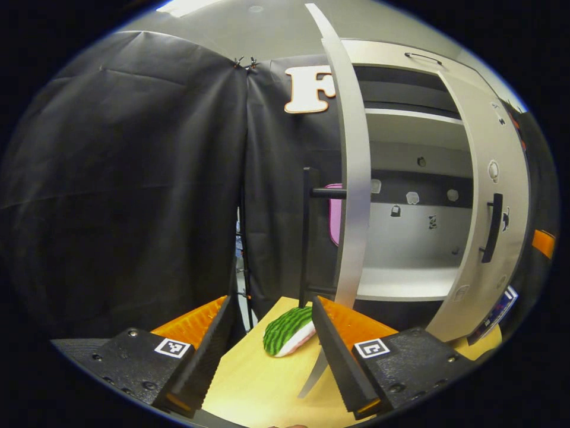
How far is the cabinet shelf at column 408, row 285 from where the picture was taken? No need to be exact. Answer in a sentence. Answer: It's 357 millimeters away.
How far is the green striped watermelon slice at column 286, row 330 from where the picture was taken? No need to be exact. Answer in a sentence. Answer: It's 462 millimeters away.
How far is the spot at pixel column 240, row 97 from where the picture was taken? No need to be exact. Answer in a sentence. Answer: It's 625 millimeters away.
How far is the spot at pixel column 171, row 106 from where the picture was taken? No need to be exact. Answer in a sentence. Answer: It's 396 millimeters away.
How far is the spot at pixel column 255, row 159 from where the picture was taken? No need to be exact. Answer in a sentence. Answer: It's 687 millimeters away.
